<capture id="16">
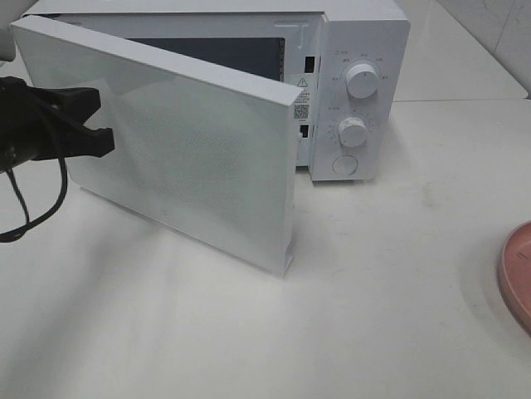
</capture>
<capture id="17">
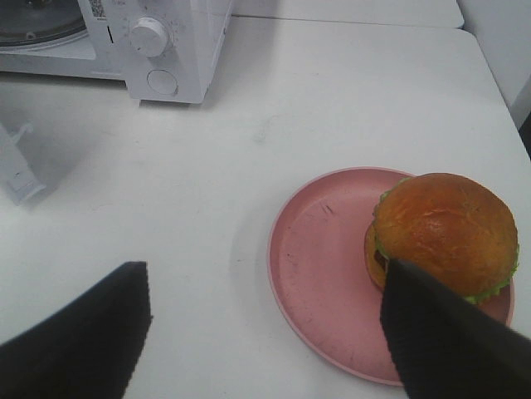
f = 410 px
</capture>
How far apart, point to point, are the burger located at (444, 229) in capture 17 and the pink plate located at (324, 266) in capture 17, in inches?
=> 5.7 in
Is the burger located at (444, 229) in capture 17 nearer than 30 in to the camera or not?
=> Yep
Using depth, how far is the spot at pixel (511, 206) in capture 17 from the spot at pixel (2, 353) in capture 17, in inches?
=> 19.6 in
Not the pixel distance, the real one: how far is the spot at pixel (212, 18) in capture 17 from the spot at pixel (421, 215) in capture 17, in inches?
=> 15.0 in
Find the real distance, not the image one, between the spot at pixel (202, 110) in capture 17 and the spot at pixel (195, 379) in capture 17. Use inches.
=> 13.0 in
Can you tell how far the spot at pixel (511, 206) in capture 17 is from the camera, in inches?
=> 18.0 in
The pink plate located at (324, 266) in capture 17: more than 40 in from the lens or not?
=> Nope
